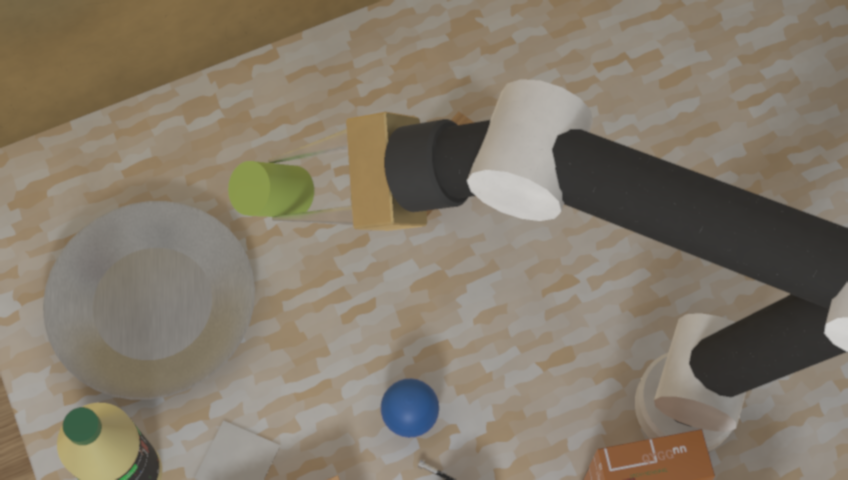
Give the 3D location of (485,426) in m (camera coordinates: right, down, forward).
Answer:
(0.060, 0.182, 1.293)

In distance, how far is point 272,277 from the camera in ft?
4.442

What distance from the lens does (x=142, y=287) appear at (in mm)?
1346

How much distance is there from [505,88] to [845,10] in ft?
2.028

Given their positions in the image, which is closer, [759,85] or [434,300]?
[434,300]

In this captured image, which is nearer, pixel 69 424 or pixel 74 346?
pixel 69 424

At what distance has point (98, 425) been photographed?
1.109m

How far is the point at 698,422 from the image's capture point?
3.923ft

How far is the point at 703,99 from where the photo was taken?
1.429 m

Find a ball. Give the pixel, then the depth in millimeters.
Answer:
(409, 408), 1243 millimeters

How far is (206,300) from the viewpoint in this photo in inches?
52.77

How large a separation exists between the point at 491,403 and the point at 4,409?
3.028 ft

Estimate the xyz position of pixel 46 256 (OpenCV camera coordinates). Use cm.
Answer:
(-38.9, 1.7, 136.4)

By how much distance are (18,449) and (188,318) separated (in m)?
0.701

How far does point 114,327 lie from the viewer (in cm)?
133.0

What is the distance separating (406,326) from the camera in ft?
4.372

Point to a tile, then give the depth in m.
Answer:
[237,455], 1.281 m

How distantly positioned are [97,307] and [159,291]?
0.209 feet

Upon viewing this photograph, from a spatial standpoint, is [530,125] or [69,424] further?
[69,424]
